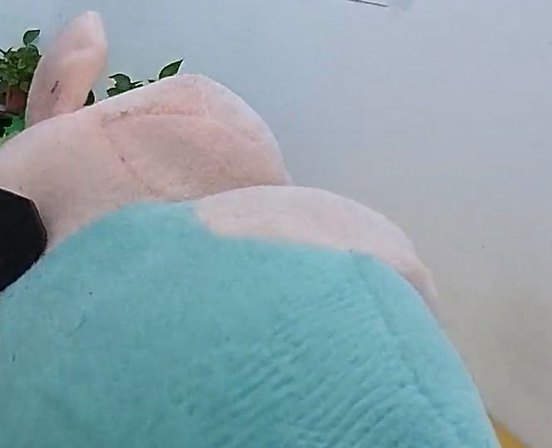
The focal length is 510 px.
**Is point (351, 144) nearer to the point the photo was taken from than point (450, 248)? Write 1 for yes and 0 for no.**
0

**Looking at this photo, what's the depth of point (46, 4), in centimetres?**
204.9 cm

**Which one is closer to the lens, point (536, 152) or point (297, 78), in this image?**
point (536, 152)

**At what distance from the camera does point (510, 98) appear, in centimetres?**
87.5 cm

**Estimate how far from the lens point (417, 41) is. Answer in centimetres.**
101.0 cm

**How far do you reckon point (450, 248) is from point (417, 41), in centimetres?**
43.9 cm

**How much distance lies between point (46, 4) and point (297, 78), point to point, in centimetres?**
152.1 cm

